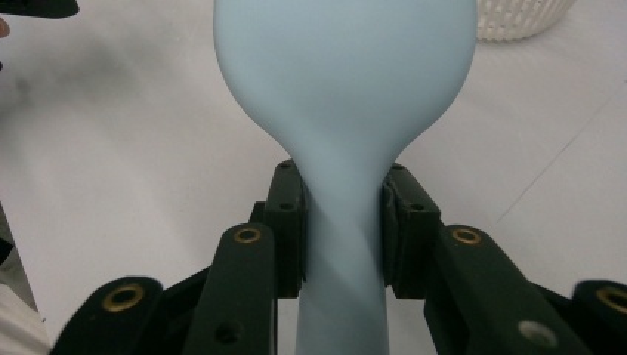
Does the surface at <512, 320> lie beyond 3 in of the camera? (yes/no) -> No.
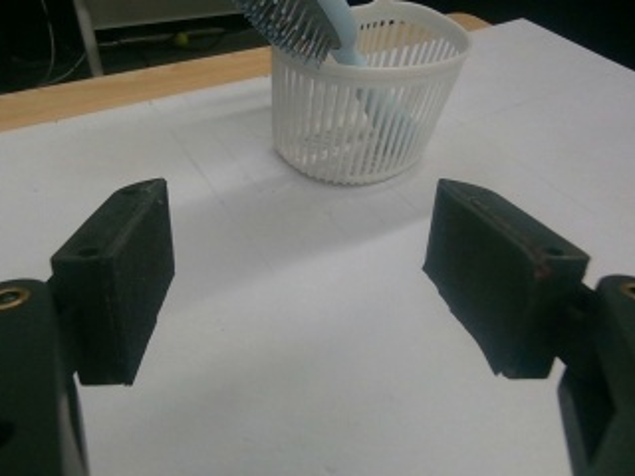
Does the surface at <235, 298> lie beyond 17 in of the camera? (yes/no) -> No.
